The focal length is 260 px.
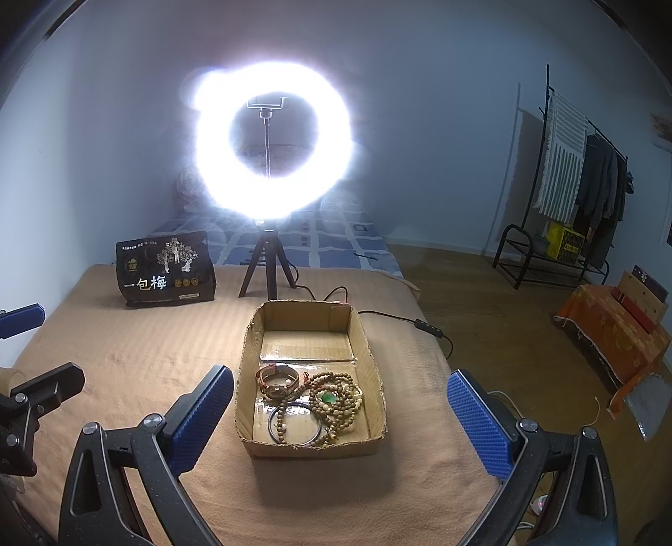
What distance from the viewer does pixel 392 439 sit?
0.304 metres

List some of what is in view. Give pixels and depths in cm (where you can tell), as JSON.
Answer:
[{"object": "small tripod", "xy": [271, 267], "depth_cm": 48.5}, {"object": "dark bangle", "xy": [294, 424]}, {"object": "green pendant", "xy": [326, 397], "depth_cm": 34.6}, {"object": "black snack bag", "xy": [166, 269], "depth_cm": 46.7}, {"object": "open cardboard box", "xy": [252, 366], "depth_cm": 35.4}, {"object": "brown strap", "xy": [275, 380]}]

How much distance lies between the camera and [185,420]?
0.226 feet

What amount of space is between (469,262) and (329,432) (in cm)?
183.7

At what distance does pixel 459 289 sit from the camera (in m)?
1.419

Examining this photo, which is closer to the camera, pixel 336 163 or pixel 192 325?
pixel 336 163

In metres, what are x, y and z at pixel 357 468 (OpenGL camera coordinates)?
(0.024, -0.220, -0.265)

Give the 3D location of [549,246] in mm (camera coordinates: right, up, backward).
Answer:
(1611, 341, -1462)

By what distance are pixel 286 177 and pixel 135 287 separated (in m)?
0.404

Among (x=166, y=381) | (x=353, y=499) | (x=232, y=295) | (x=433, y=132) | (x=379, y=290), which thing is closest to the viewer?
(x=353, y=499)

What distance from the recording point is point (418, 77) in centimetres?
122.3

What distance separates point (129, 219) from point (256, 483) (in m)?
1.012

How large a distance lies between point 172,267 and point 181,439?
519mm

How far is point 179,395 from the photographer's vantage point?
1.039 ft

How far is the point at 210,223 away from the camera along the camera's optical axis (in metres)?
0.991

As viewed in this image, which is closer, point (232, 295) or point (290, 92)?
point (290, 92)

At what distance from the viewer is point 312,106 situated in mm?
328

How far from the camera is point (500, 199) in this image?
1.696 m
